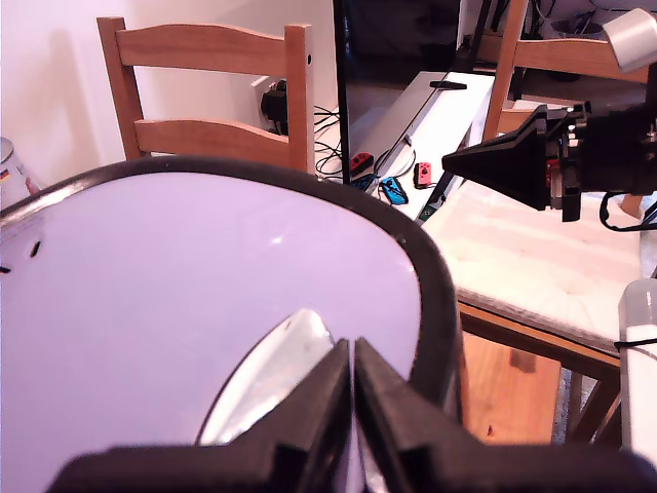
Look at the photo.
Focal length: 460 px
The distance from the camera to the point at (421, 428) comes out to 8.3 centimeters.
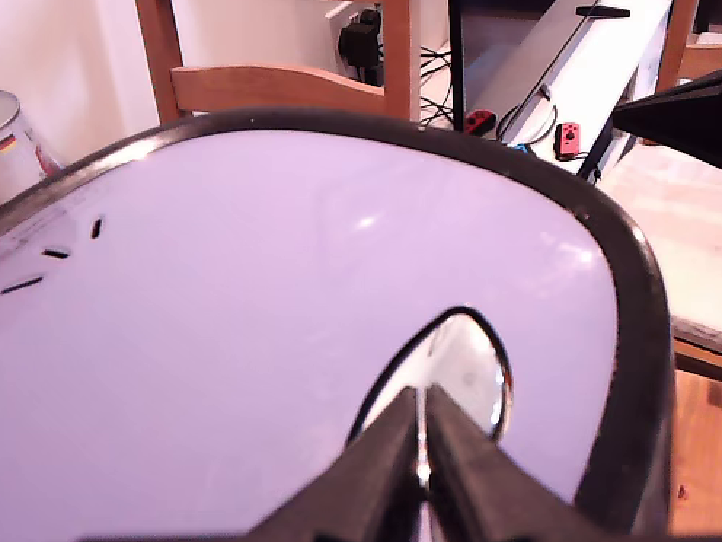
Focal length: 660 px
The distance from the camera to the point at (406, 453) comes out to 10.5 centimeters.
